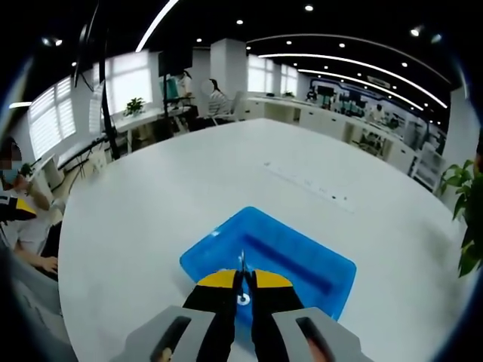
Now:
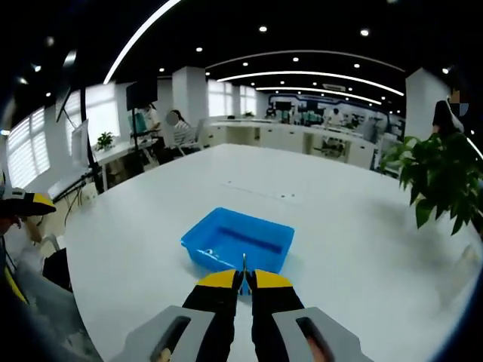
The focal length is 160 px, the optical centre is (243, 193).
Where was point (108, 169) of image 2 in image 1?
[135, 134]
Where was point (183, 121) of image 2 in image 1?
[219, 91]
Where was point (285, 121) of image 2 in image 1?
[326, 107]
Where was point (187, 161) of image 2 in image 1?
[219, 133]
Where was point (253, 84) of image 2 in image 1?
[295, 65]
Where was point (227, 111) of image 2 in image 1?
[266, 88]
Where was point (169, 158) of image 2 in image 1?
[200, 127]
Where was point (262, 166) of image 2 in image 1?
[306, 151]
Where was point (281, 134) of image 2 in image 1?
[322, 120]
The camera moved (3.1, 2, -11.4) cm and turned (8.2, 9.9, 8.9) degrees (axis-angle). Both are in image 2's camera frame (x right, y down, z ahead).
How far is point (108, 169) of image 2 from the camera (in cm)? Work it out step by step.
In image 1: (135, 134)
Lens distortion: too large to triangulate
Depth by eye ≈ 213.2 cm
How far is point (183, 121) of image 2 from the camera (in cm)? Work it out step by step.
In image 1: (219, 91)
Lens distortion: too large to triangulate
Depth by eye ≈ 203.6 cm
